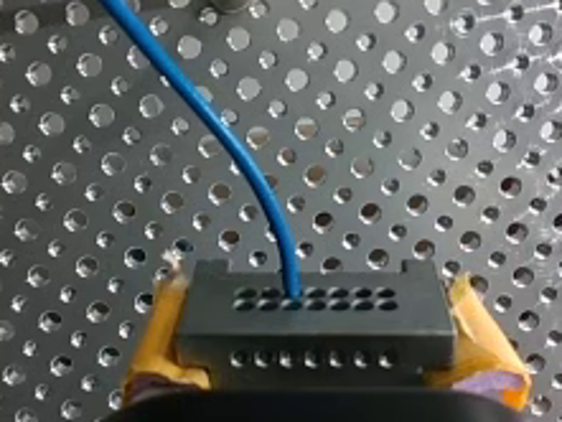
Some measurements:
(1) Can you see the connector?
Solution: yes
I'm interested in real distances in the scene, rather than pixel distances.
(2) Report the point-to-point distance between the spot at (260, 29) and the spot at (319, 311). Tell me briefly.
Solution: roughly 20.7 centimetres
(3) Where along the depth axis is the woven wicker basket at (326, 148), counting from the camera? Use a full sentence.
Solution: The camera can't see the woven wicker basket from here.
